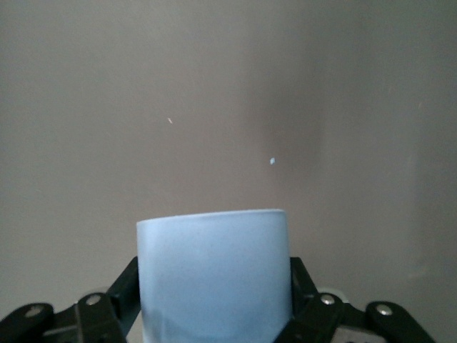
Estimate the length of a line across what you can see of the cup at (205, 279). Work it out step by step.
True size ≈ 6.8 cm
Edges: (139, 283), (289, 274)
Apparent size = √((289 - 139)² + (283 - 274)²) = 150 px
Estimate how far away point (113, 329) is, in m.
0.087
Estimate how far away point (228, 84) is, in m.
0.376
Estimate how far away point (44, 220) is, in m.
0.380
